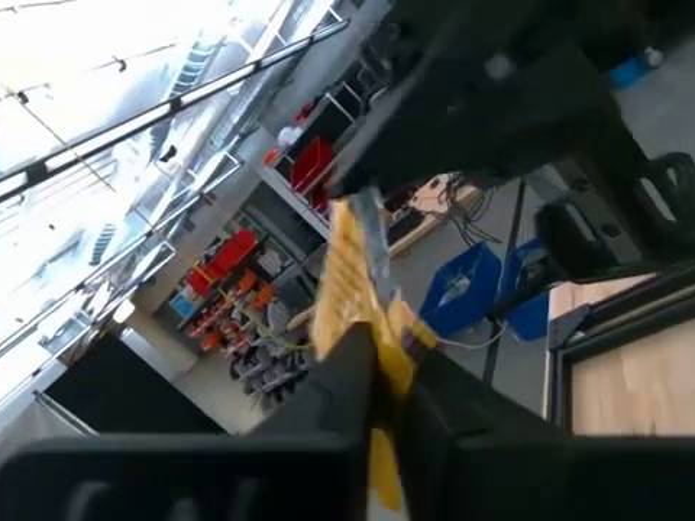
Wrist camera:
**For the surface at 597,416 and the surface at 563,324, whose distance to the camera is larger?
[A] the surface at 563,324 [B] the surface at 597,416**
[A]

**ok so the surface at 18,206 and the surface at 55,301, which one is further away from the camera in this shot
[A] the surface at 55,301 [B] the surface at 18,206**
[A]

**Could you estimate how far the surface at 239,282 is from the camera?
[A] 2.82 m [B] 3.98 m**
[A]

